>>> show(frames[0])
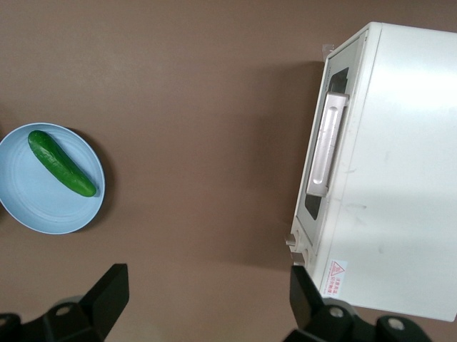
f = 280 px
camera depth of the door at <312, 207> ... 43.5 cm
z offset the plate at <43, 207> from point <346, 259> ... 21.3 cm
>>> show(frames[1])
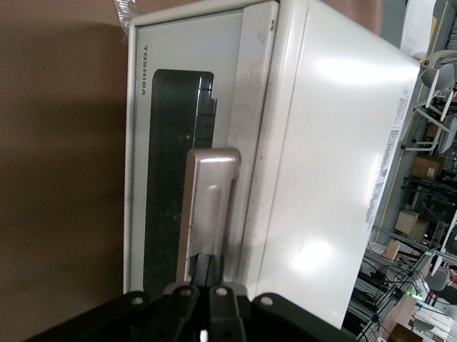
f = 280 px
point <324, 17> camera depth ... 13.9 cm
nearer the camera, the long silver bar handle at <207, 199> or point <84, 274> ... the long silver bar handle at <207, 199>
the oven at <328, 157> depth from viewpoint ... 18.3 cm
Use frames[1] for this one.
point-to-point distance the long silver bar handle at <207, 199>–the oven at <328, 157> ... 9.0 cm
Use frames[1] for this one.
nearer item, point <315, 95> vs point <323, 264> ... point <315, 95>
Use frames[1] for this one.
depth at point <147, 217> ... 26.5 cm
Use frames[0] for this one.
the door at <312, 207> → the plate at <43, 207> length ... 54.3 cm
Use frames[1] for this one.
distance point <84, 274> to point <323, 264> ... 26.4 cm
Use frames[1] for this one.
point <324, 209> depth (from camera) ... 20.5 cm
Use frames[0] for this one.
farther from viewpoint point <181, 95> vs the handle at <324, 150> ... point <181, 95>
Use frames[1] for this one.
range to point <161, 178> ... 23.3 cm
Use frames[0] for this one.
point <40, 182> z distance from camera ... 56.4 cm
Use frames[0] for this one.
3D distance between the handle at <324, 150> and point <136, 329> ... 59.3 cm
